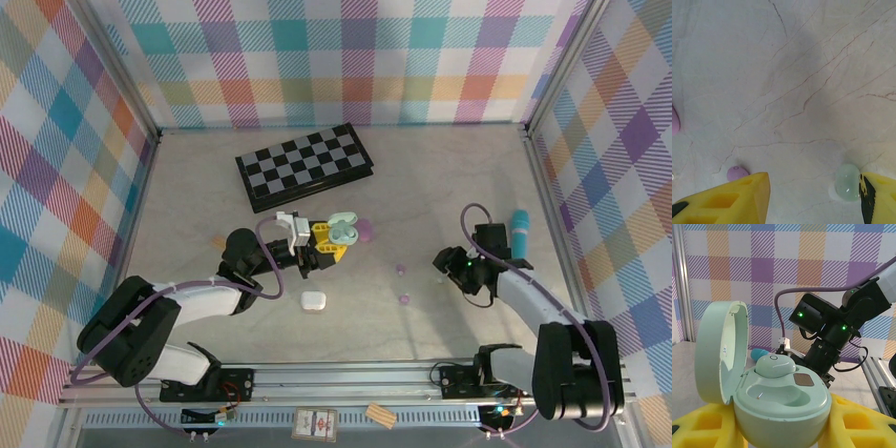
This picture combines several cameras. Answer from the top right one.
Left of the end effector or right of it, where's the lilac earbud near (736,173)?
left
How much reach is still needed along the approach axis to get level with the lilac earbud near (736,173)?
5.4 cm
